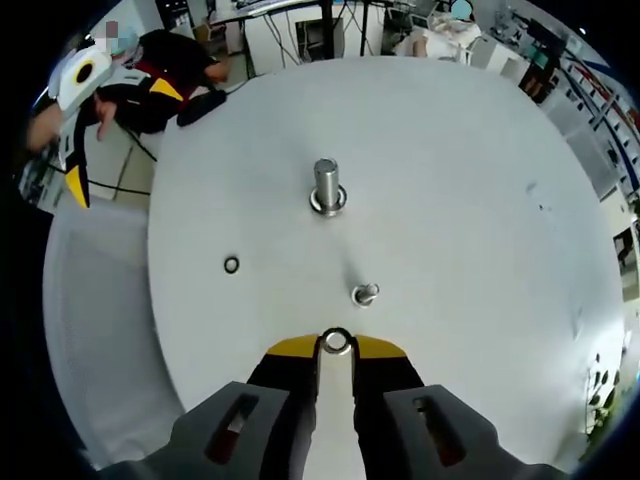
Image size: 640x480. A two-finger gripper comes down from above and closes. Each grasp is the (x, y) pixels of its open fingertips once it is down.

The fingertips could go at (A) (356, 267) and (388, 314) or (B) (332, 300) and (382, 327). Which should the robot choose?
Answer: A

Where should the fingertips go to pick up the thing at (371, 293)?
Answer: [[352, 282], [384, 304]]

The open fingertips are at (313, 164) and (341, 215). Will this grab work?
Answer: Yes

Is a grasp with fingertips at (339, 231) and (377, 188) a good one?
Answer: No

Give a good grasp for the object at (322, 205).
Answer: [[305, 190], [350, 187]]

